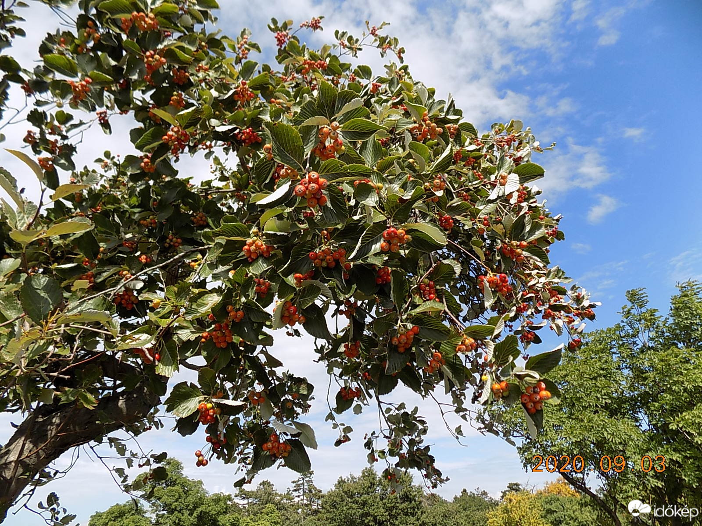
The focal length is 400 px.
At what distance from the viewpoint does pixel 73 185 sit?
1121 mm

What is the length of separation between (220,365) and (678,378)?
40.9ft

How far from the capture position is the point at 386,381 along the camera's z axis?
1.75 m

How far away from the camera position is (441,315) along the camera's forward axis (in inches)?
74.5

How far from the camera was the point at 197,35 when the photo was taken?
8.71ft

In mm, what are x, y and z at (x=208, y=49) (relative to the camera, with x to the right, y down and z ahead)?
(-1040, -1557, 2945)

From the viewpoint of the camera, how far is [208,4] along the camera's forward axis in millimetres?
2676

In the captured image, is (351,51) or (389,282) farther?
(351,51)

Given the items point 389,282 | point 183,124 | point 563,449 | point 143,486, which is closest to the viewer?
point 389,282

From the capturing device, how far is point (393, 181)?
160cm

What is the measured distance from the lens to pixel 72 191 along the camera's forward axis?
1.16 meters

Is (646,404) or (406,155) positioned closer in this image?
(406,155)

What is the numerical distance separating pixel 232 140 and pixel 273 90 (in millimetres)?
575

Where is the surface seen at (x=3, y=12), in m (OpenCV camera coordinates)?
(-2.48, -1.79, 2.89)

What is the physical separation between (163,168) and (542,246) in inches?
91.2

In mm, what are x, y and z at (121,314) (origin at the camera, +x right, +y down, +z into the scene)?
(-1589, 360, 2805)

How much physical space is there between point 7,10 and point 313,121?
3.03 meters

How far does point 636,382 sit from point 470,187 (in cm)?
1278

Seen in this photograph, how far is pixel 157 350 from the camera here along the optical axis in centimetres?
203

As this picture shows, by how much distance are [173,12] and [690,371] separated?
12962mm

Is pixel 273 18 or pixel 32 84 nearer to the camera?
pixel 32 84

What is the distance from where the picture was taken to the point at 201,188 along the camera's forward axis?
10.3 ft

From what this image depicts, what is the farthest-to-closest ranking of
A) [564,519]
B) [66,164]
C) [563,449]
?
[564,519] → [563,449] → [66,164]
